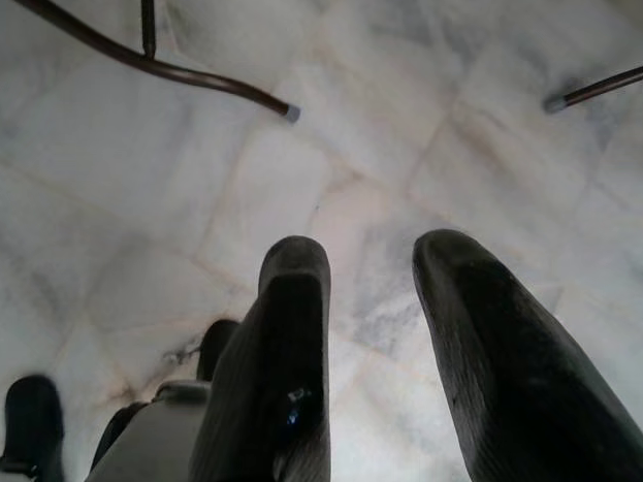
Am I right that point [139, 361] is closer to the camera than point [606, 130], or not?
=> Yep
How do point [431, 84] and point [460, 421] compare, which is closer to the camera?
=> Point [460, 421]
How far does the camera sit from point [394, 64]?
=> Approx. 73.8 cm
For the log: distance between point [394, 64] and point [431, 84]?
=> Approx. 7.5 cm
How far does the camera sit from point [496, 31]?
=> Approx. 82.0 cm
